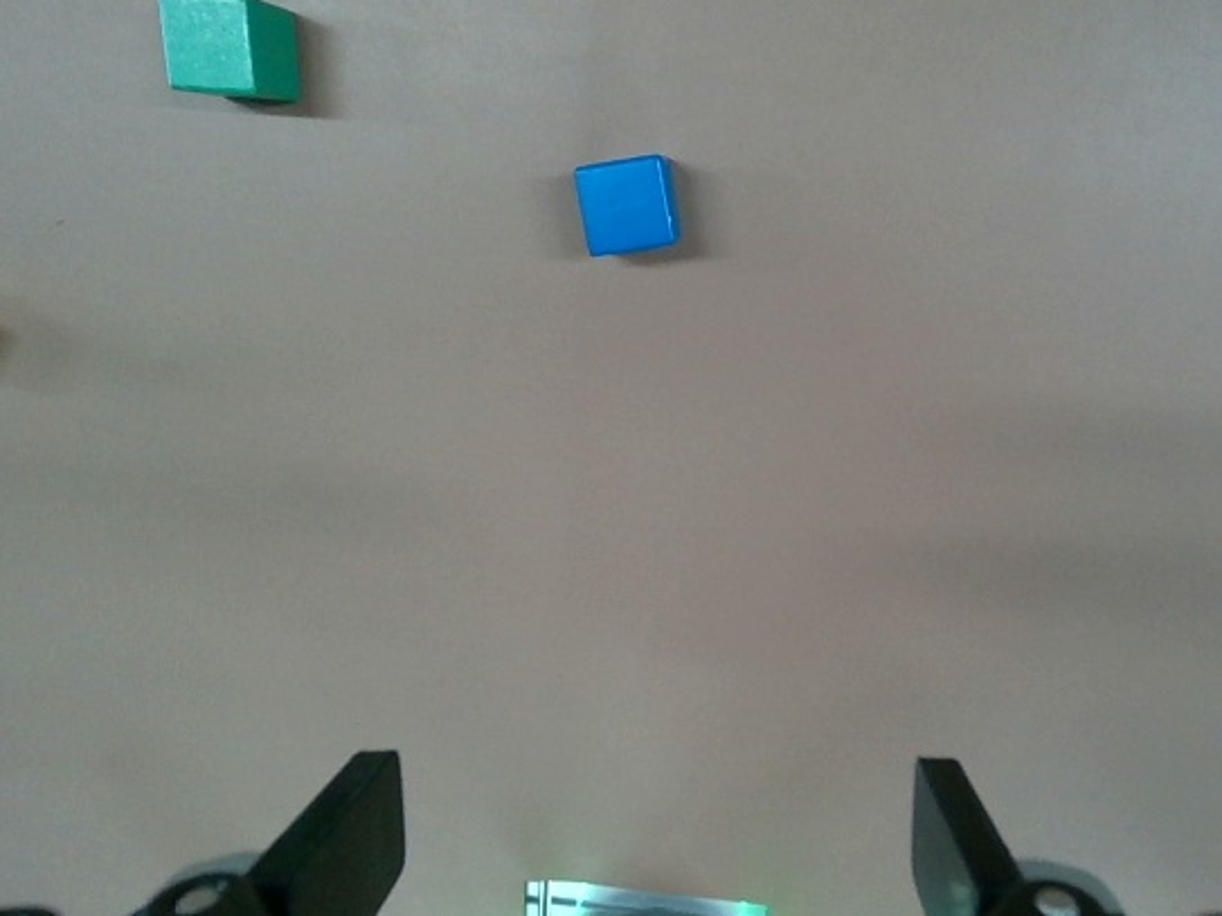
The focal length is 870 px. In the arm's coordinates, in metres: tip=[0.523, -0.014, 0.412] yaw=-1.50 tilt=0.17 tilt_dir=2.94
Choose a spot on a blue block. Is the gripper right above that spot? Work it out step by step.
Blue block: pixel (626, 196)
Where the gripper would land: (731, 372)
Gap right in the image ≈ -0.055 m
Gap up in the image ≈ 0.109 m
Image right, in the arm's axes = (cos(yaw), sin(yaw)) = (cos(-1.50), sin(-1.50)) = (0.071, -0.997)
Image up, in the arm's axes = (-sin(yaw), cos(yaw)) = (0.997, 0.071)
Move = gap right × image right + gap up × image up = -0.055 × (0.071, -0.997) + 0.109 × (0.997, 0.071) = (0.105, 0.063) m
Goal = tip + move = (0.523, -0.014) + (0.105, 0.063) = (0.628, 0.049) m
Length of the move = √(0.105² + 0.063²) = 0.122 m
Lined up (within 0.02 m)? 0.122 ≥ 0.02, so no
